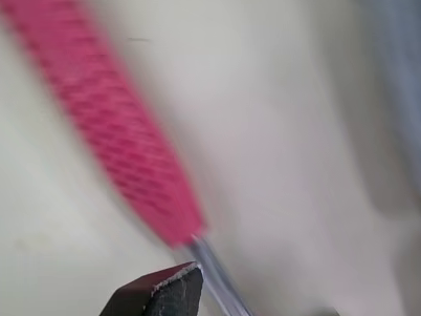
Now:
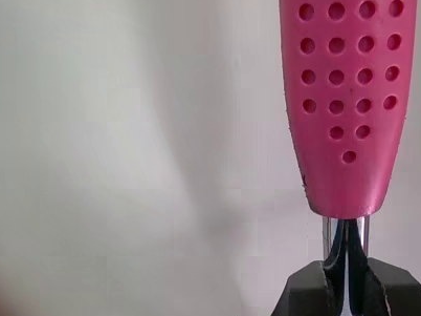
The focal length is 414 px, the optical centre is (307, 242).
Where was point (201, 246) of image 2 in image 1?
out of view
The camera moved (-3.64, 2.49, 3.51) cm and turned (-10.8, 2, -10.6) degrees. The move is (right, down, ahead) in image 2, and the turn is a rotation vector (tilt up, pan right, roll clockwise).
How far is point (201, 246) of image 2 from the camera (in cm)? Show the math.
Match in image 1: out of view, so can't triangulate
Depth by eye ≈ 13.9 cm
